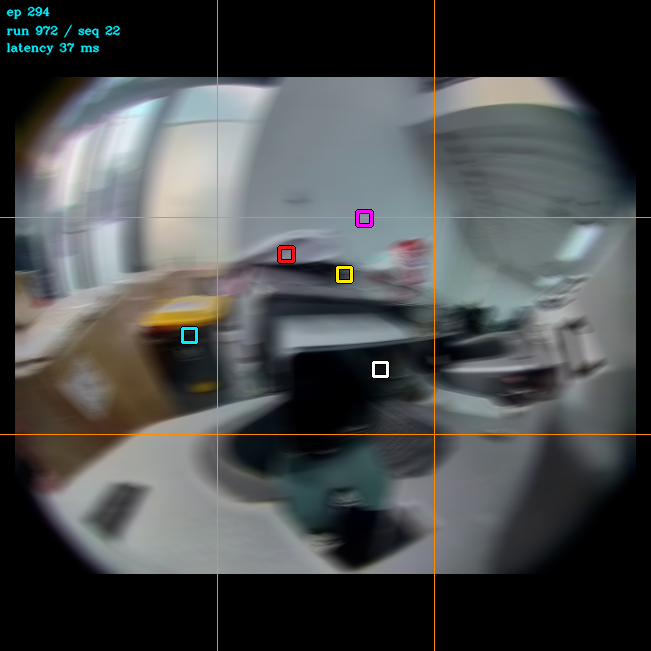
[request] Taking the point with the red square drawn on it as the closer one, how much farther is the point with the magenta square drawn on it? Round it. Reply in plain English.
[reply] How much farther the point with the magenta square drawn on it is than the point with the red square drawn on it from the camera: 71 cm.
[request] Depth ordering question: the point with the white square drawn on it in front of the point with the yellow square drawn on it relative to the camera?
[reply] Yes
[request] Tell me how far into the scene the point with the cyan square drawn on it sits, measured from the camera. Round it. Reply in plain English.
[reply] The point with the cyan square drawn on it is at a depth of 54 cm.
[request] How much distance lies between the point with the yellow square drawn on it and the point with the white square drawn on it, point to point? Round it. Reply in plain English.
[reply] From the point with the yellow square drawn on it to the point with the white square drawn on it it is 27 cm.
